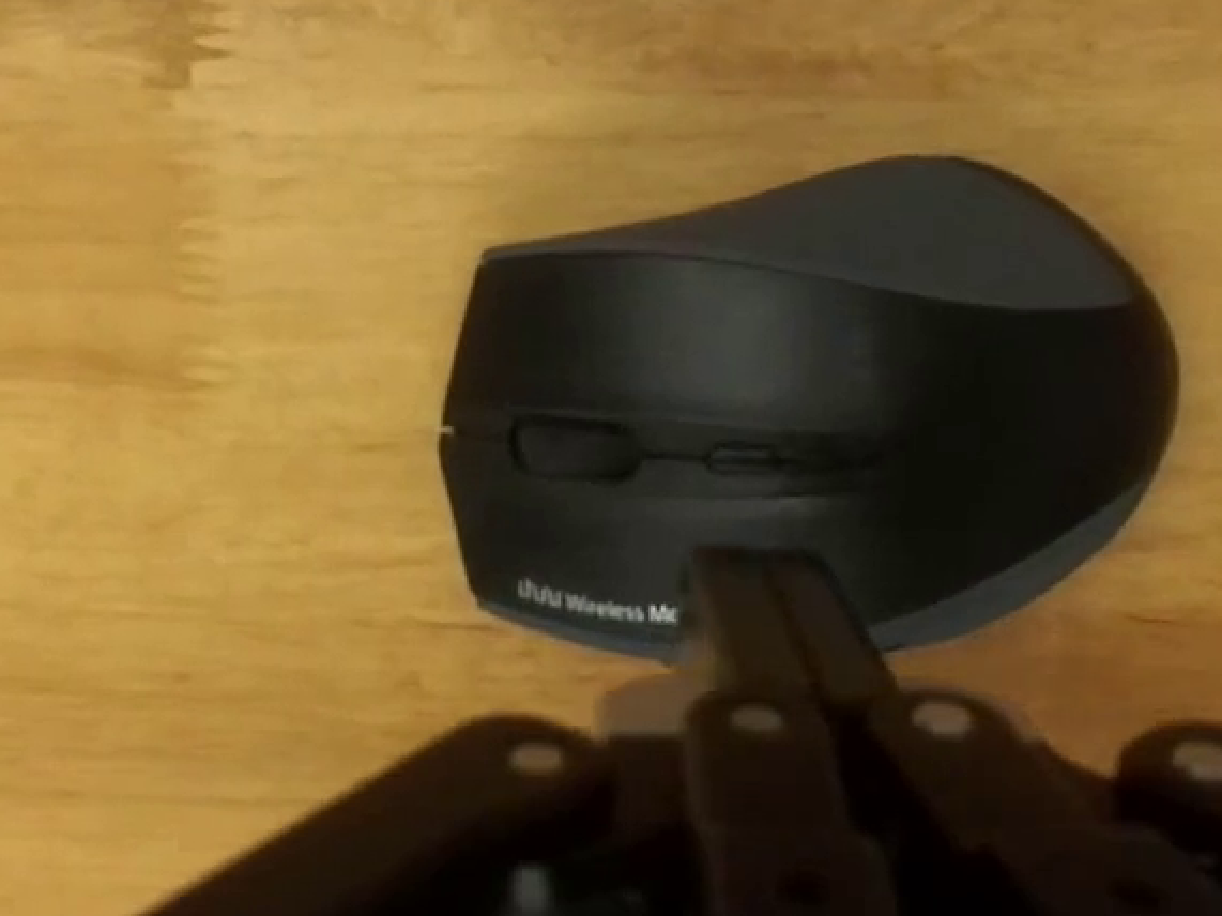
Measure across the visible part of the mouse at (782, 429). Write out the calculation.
Real size ≈ 10.2 cm
Opposite edges: (453, 506), (1170, 340)
Size in pixels = √((1170 − 453)² + (506 − 340)²) = 736 px
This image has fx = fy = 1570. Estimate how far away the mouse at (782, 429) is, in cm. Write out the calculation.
Depth = focal length × real size ÷ size in pixels = 1570 × 10.2 ÷ 736 = 21.8 cm
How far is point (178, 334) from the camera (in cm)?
24.2
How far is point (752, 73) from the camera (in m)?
0.231
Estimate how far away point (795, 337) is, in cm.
20.5
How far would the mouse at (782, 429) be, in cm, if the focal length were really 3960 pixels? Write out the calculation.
Depth = focal length × real size ÷ size in pixels = 3960 × 10.2 ÷ 736 = 54.9 cm
